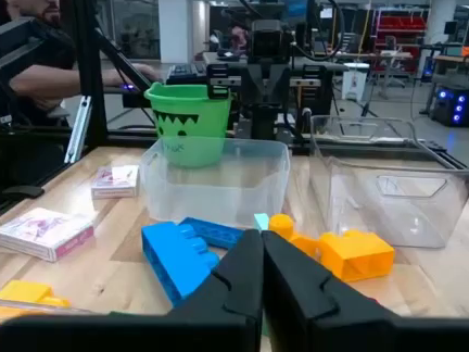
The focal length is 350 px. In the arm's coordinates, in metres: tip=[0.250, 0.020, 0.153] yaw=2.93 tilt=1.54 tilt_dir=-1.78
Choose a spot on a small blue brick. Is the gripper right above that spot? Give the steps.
Small blue brick: at (180, 259)
Where the gripper would land: below the picture
Gap right in the picture ≈ -0.052 m
Gap up in the picture ≈ 0.200 m
Picture right, in the arm's axes = (cos(yaw), sin(yaw)) = (cos(2.93), sin(2.93)) = (-0.978, 0.210)
Picture up, in the arm's axes = (-sin(yaw), cos(yaw)) = (-0.210, -0.978)
Move = gap right * picture right + gap up * picture up = -0.052 * (-0.978, 0.210) + 0.200 * (-0.210, -0.978) = (0.009, -0.207) m
Goal = tip + move = (0.250, 0.020) + (0.009, -0.207) = (0.259, -0.187) m
Distance to move = sqrt(0.009^2 + (-0.207)^2) = 0.207 m
Lined up (within 0.02 m)? 0.207 >= 0.02, so no
